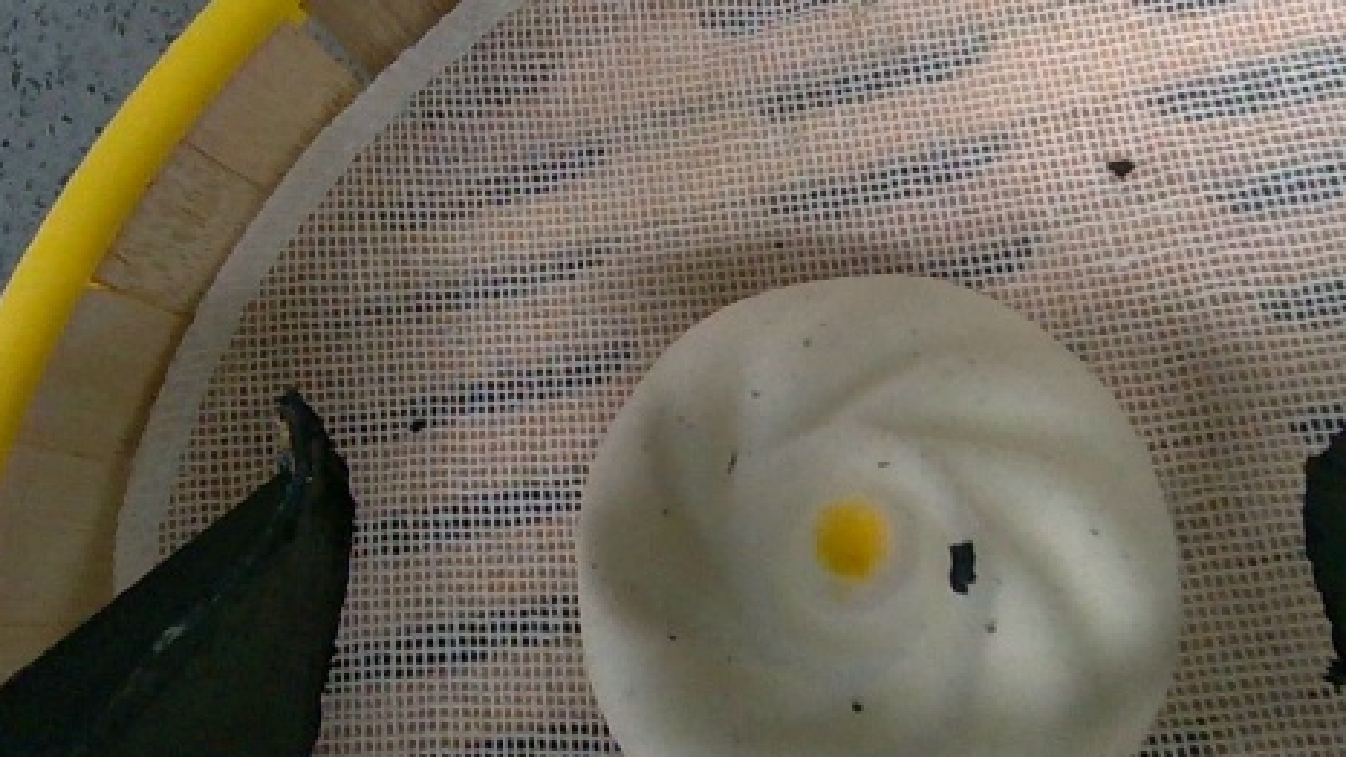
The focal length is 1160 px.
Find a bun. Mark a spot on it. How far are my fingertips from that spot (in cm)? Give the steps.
Where the fingertips would meet: pixel (813, 490), depth: about 10.2 cm
Bun: pixel (870, 625), depth: about 9.3 cm
Forward = object depth - fingertip depth = 9.3 - 10.2 = -0.9 cm
Right of the fingertips: about 0.4 cm
Down from the fingertips: about 0.9 cm
Straight-line distance = sqrt(forward^2 + right^2 + down^2) = sqrt((-0.9)^2 + 0.4^2 + 0.9^2) = 1.3 cm
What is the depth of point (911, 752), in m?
0.09
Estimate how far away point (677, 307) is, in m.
0.14
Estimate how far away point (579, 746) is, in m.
0.13
